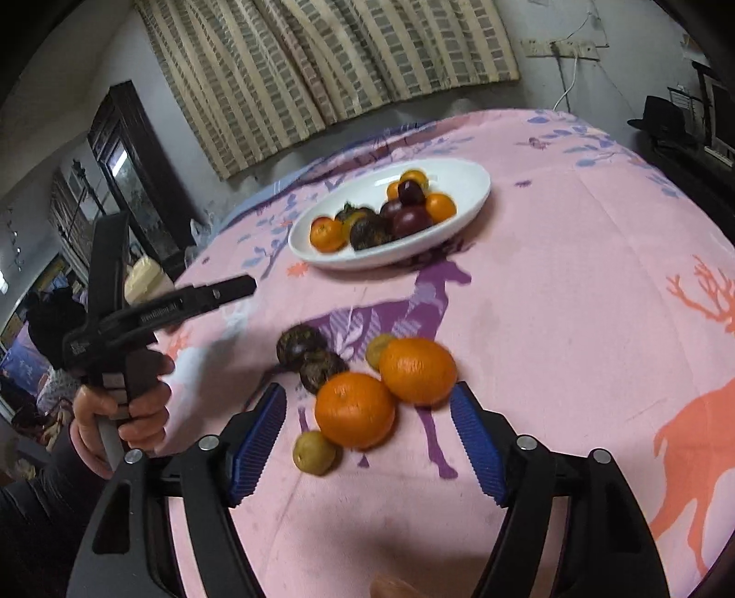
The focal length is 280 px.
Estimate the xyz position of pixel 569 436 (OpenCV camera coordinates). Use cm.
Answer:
(10.2, 6.3, 10.7)

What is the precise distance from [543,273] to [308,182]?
0.560m

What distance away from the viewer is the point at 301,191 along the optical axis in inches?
22.40

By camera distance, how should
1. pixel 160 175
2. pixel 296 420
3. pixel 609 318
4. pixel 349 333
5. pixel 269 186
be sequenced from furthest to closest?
pixel 160 175
pixel 269 186
pixel 349 333
pixel 296 420
pixel 609 318

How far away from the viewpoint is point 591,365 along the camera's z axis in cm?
12.5

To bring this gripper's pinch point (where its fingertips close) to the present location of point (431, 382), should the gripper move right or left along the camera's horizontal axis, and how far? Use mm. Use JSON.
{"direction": "right", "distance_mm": 31}

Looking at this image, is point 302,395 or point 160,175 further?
point 160,175

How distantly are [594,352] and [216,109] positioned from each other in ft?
4.786

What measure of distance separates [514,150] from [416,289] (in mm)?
351

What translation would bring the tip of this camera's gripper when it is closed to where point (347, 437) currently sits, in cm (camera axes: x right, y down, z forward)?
(-1.2, 2.8, 0.9)

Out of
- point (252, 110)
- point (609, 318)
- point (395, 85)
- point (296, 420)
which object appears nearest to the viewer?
point (609, 318)

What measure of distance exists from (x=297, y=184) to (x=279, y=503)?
0.622m

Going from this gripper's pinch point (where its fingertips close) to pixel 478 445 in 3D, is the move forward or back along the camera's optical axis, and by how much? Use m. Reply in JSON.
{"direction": "back", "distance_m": 0.047}

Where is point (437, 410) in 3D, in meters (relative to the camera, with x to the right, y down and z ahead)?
(0.040, 0.056, 0.154)

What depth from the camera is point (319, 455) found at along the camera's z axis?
0.142m

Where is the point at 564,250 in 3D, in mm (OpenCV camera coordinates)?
(162, -52, 190)

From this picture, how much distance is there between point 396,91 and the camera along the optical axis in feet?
2.646

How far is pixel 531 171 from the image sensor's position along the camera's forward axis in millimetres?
297

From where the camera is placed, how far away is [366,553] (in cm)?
10.6

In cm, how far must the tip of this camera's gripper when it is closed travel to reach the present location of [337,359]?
7.2

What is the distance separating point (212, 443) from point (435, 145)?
64.1 cm

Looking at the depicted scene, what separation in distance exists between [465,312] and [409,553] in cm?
16.0

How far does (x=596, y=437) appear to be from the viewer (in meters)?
0.098

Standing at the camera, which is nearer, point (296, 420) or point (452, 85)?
point (296, 420)

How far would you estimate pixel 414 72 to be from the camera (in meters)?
0.710

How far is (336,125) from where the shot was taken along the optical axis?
1.003 m

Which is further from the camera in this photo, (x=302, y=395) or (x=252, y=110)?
(x=252, y=110)
